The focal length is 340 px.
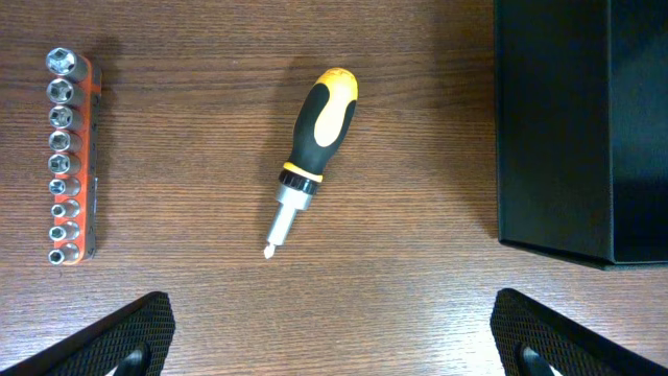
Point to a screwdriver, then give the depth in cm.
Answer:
[314, 157], 19.2 cm

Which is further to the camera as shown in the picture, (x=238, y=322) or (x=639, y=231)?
(x=639, y=231)

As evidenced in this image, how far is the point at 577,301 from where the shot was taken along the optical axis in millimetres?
235

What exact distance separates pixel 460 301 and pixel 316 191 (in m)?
0.123

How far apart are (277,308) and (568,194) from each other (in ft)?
0.579

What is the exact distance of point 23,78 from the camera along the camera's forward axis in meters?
0.201

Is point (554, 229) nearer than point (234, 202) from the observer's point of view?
Yes

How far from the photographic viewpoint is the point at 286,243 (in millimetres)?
215

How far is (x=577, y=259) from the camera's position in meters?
0.164

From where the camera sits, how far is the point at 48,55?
0.599 ft

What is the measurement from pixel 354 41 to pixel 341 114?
64 mm

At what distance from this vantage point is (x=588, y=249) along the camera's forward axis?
15.9 cm

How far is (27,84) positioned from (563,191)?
0.310 metres

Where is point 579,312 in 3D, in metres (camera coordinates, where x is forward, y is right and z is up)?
(0.236, 0.172, -0.087)

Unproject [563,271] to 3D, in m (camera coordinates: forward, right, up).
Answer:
(0.235, 0.160, -0.058)

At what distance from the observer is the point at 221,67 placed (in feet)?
0.698

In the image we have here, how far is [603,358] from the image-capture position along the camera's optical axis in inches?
2.31

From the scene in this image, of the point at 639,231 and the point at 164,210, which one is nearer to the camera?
the point at 164,210
